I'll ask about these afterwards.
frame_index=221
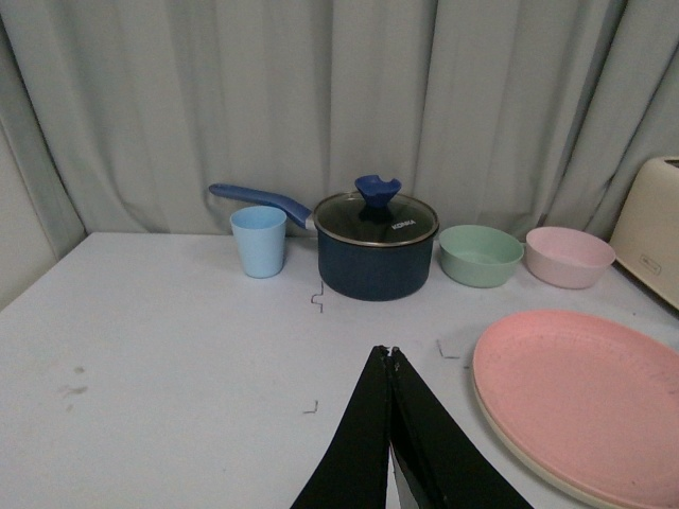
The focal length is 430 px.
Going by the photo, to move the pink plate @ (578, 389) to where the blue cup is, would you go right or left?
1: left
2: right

1

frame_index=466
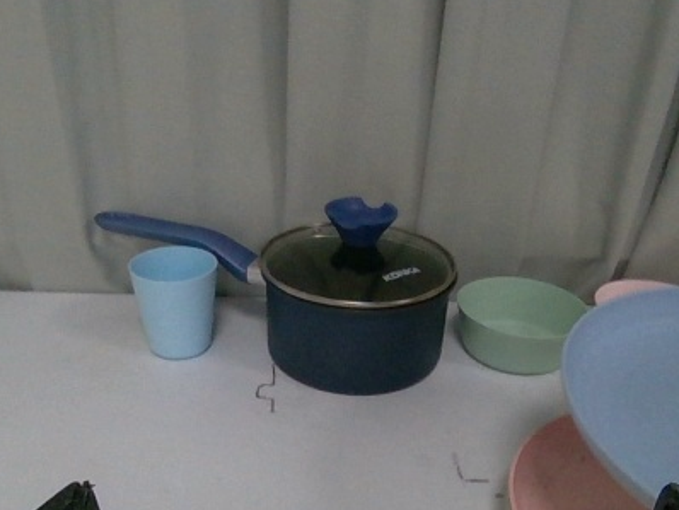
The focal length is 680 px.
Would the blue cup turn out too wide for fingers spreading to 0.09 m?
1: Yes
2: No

2

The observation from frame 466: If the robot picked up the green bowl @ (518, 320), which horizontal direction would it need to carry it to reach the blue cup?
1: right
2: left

2

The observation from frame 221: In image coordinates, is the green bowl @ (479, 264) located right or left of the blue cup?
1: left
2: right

2

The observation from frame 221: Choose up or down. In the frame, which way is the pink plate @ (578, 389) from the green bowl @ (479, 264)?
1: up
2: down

2

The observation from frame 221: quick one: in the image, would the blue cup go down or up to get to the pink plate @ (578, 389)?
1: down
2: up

1

